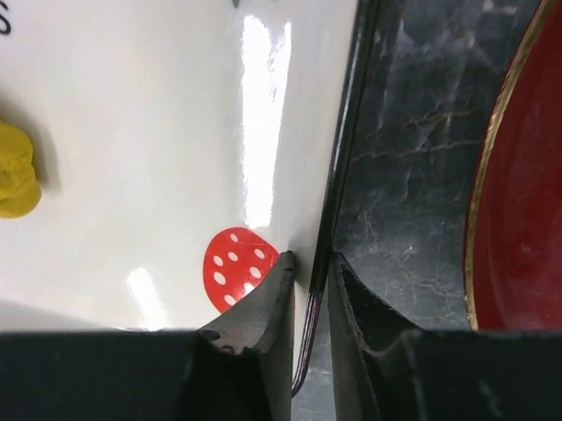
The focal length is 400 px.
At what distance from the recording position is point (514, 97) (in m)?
0.113

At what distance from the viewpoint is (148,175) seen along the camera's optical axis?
16.2 cm

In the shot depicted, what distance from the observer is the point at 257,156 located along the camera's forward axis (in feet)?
0.476

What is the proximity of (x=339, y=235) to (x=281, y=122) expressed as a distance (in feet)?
0.158

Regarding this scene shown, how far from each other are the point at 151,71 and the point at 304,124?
0.056 m

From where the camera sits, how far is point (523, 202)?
0.125 meters

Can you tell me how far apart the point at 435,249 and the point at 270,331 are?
0.090 m

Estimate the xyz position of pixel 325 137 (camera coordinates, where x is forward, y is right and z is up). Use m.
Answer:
(0.134, 0.016, 0.025)

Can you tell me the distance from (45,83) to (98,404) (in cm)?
15.5

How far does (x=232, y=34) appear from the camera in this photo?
5.00 inches

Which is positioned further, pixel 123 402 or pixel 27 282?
pixel 27 282

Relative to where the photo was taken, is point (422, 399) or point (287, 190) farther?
point (287, 190)

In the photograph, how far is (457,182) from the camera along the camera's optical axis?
130 mm

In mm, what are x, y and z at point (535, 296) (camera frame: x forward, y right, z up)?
(139, 96, -32)

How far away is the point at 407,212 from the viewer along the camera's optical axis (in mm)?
140

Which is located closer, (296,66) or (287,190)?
(296,66)

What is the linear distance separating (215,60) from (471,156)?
9.0 cm

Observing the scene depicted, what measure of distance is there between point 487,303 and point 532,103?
0.244 ft

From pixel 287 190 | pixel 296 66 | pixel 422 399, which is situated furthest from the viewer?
pixel 287 190

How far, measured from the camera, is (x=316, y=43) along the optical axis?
0.398 feet

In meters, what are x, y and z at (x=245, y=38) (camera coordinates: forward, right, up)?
(0.126, -0.011, 0.054)

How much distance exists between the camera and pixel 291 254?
138mm

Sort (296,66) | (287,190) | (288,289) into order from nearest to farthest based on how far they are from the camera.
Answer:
(288,289), (296,66), (287,190)
